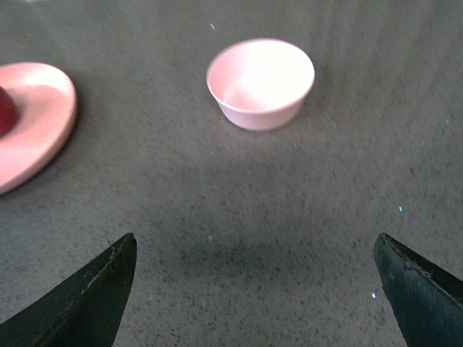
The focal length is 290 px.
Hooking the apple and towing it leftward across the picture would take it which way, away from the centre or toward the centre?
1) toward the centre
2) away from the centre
2
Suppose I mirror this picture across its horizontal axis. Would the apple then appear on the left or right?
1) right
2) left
2
